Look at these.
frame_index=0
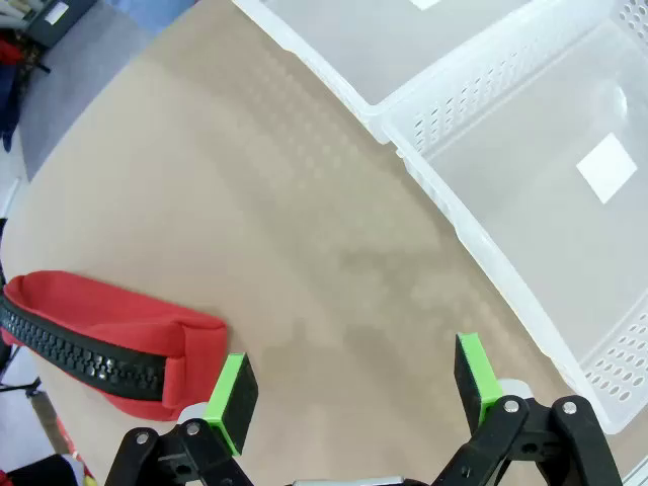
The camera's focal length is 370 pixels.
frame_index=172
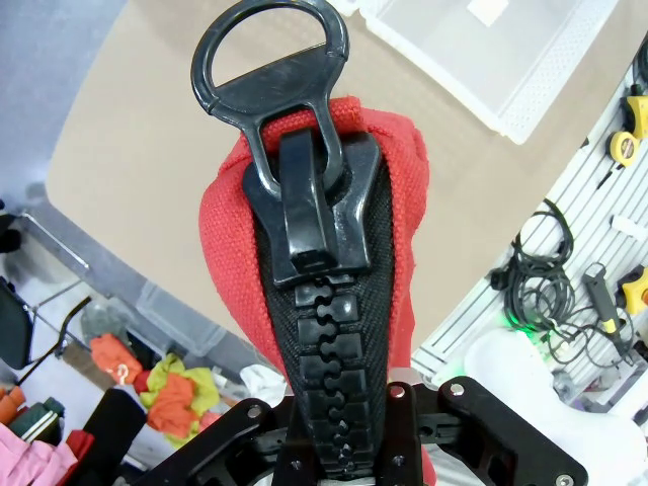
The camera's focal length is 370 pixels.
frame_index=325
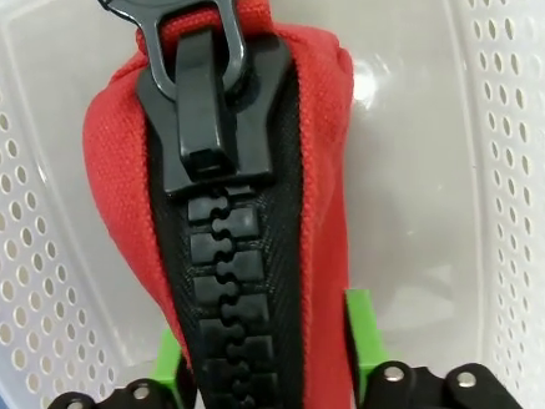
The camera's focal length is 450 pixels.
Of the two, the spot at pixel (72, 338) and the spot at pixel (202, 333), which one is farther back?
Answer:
the spot at pixel (72, 338)
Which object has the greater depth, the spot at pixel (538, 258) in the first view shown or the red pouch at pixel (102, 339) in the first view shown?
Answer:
the spot at pixel (538, 258) in the first view shown
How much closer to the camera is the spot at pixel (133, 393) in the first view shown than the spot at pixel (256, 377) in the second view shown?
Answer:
140 cm
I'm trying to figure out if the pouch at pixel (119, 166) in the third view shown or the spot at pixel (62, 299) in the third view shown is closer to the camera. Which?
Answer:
the pouch at pixel (119, 166) in the third view shown
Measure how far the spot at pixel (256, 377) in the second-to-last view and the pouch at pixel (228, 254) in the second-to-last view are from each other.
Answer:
about 163 cm
